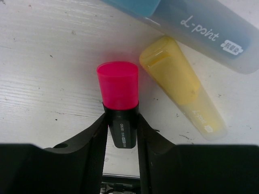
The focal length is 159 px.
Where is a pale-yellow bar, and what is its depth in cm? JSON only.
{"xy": [182, 86], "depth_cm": 10.0}
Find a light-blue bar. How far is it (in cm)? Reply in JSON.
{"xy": [210, 30], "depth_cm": 7.6}
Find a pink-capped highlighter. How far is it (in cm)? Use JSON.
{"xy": [118, 91], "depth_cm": 10.4}
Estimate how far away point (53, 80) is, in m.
0.12
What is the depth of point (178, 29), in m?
0.08
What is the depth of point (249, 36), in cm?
8.1
